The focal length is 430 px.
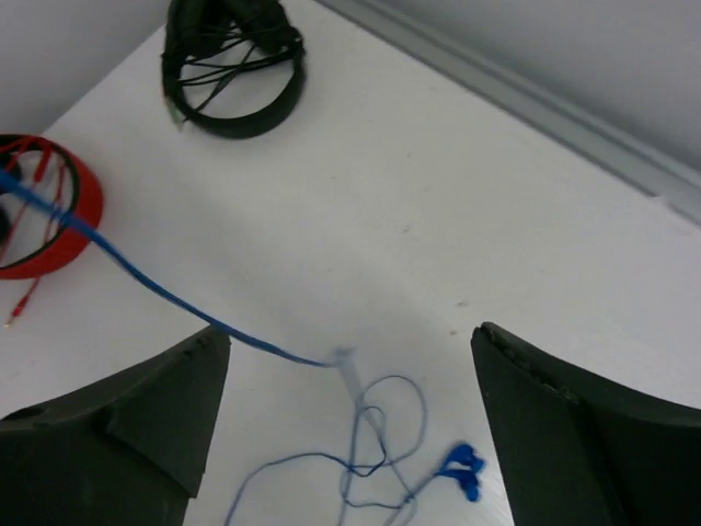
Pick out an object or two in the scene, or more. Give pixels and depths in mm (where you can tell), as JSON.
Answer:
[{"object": "plug", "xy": [460, 466], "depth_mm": 336}, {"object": "cable", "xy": [142, 279]}]

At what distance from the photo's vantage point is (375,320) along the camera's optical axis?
390 mm

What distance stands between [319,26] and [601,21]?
31.2 centimetres

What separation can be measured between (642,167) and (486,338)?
37.5 cm

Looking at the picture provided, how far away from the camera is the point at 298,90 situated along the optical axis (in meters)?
0.47

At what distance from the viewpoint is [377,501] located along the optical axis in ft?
1.12

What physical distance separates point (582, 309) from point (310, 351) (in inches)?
9.30

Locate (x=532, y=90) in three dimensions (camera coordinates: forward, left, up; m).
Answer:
(0.453, -0.187, 0.186)

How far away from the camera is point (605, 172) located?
15.50 inches

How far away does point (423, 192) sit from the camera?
42.2 cm

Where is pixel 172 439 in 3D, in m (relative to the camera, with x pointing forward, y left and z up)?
(0.101, 0.043, -0.041)

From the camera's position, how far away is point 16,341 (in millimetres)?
462

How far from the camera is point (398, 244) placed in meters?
0.41

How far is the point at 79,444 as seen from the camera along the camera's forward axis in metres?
0.07

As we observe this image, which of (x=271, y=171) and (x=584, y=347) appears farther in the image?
(x=271, y=171)

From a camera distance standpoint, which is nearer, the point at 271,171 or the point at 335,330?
the point at 335,330

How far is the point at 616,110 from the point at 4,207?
703mm
